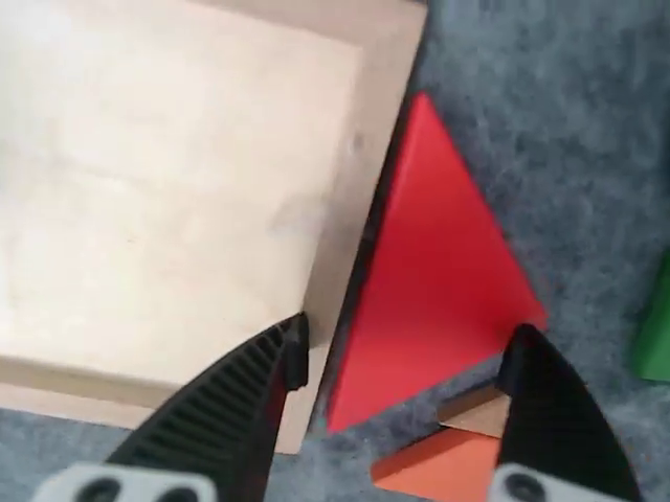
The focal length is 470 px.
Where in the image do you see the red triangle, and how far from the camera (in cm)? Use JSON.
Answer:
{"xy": [429, 283], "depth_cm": 11.8}

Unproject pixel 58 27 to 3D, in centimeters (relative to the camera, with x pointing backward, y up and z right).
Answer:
(-9.9, 4.5, -5.6)

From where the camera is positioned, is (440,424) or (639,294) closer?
(639,294)

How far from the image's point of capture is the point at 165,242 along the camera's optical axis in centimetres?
11.9

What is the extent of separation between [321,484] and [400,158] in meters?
0.110

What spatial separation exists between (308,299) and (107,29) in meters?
0.075

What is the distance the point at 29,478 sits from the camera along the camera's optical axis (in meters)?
0.158

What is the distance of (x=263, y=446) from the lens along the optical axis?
91 millimetres

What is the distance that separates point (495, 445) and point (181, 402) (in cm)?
8.9

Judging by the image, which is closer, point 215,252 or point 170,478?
point 170,478

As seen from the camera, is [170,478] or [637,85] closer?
[170,478]

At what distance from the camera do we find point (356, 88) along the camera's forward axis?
100 millimetres

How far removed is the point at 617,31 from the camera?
0.317 feet

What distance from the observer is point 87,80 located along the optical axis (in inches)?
4.03

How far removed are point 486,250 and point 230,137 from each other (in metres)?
0.065

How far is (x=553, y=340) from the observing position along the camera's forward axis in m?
0.129

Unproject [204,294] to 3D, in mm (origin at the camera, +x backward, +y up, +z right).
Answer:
(-125, -13, -33)

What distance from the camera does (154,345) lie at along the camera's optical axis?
0.433 ft
